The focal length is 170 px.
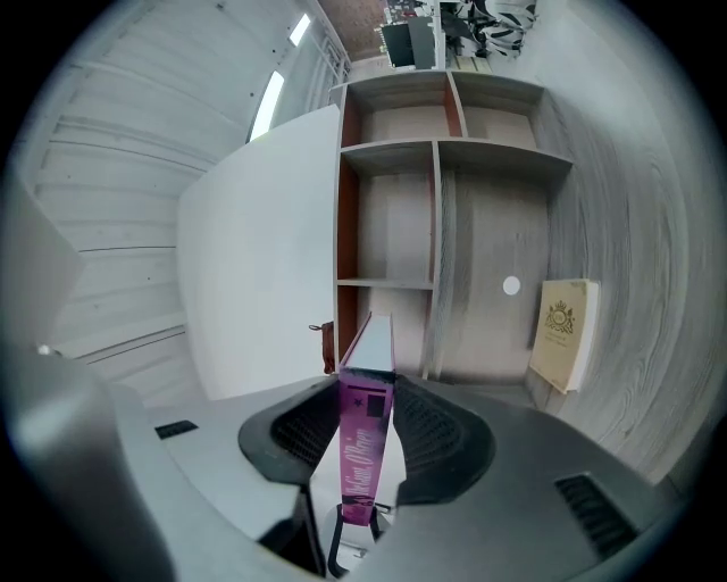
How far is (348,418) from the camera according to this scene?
0.096 meters
